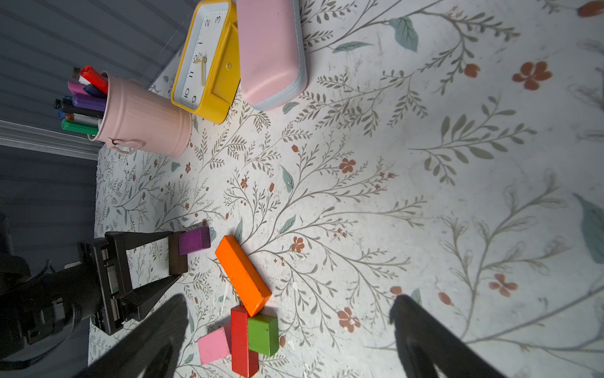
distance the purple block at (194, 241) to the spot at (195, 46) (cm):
27.7
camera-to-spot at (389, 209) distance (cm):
17.4
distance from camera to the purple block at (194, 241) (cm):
30.5
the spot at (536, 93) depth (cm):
13.3
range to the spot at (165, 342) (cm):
8.0
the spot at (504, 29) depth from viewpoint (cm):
14.5
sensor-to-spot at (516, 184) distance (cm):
13.4
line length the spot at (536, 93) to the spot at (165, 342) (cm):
23.5
